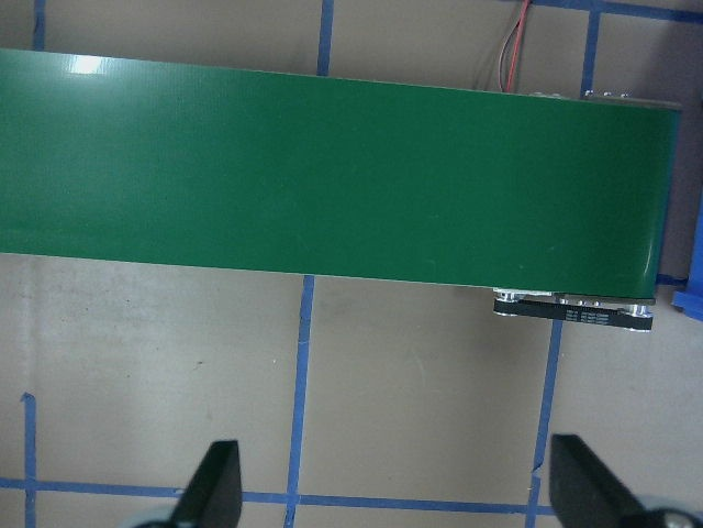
Query: Estimate the camera's range to point x=564, y=125. Answer in cm.
Result: 39.2 cm
Query: Can you tell how far point x=547, y=427 is from the camera in cm?
Result: 49.7 cm
Query: When you look at this photo, can you tell me which of the two, point x=457, y=275 or point x=259, y=425, is positioned farther away from the camera that took it?
Result: Point x=259, y=425
Query: distance camera point x=519, y=52
Answer in cm.
Result: 45.3 cm
